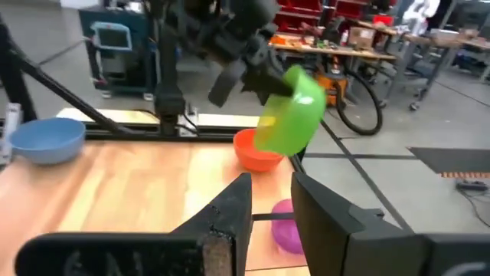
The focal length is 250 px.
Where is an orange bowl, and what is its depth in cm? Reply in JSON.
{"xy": [259, 161], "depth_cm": 62.8}
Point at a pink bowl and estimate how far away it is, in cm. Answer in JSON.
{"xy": [285, 230], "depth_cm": 50.6}
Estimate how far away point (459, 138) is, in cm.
290.3
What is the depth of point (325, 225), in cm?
6.9
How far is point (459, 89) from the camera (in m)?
4.67
